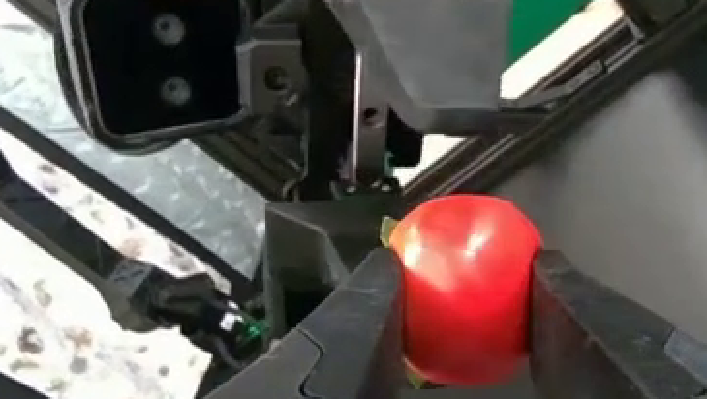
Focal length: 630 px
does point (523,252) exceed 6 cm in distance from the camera yes
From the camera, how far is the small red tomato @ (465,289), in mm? 94
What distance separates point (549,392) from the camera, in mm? 90
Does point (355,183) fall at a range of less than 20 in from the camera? yes
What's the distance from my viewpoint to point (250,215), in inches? 134.3
